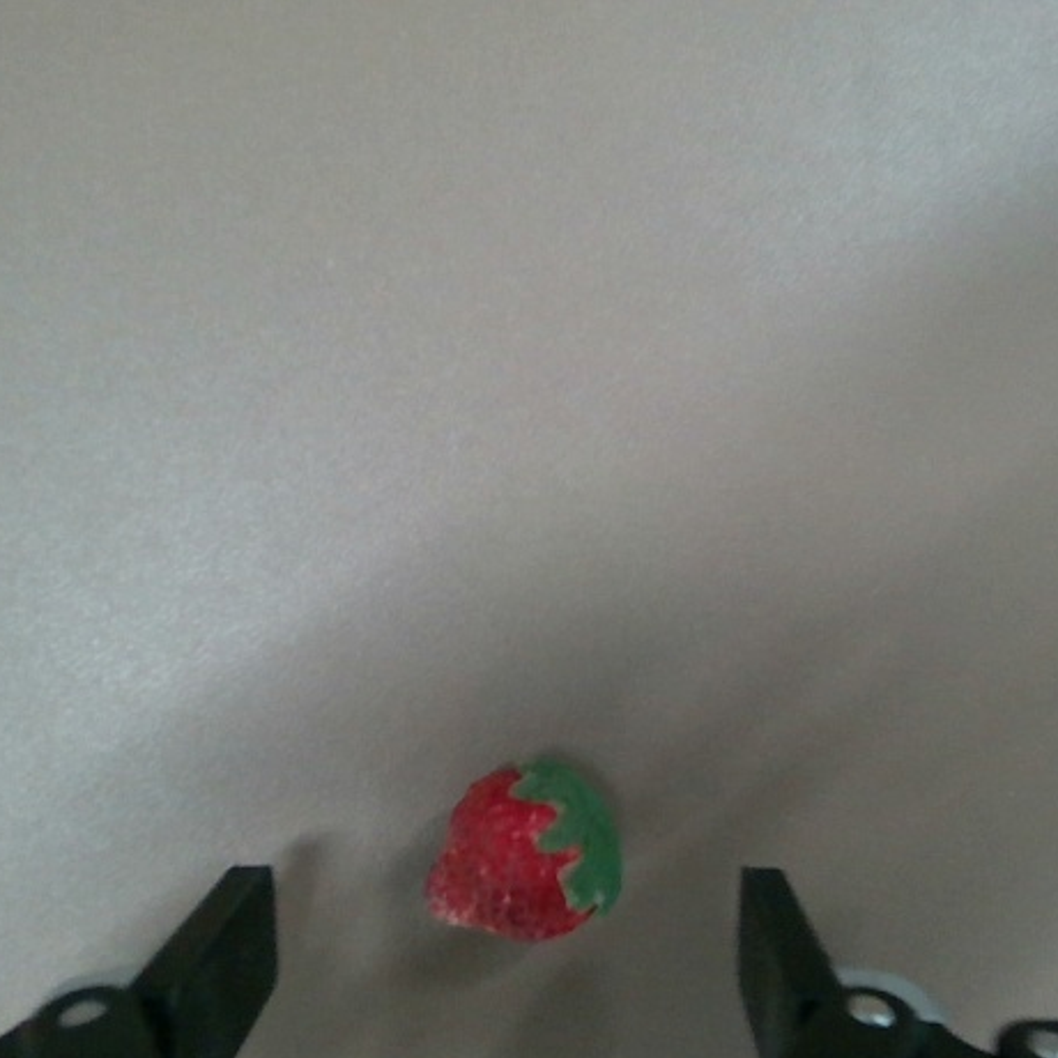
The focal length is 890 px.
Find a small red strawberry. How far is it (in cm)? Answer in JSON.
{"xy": [527, 865], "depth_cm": 15.3}
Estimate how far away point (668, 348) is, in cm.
19.3
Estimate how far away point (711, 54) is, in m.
0.203
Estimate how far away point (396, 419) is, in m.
0.179
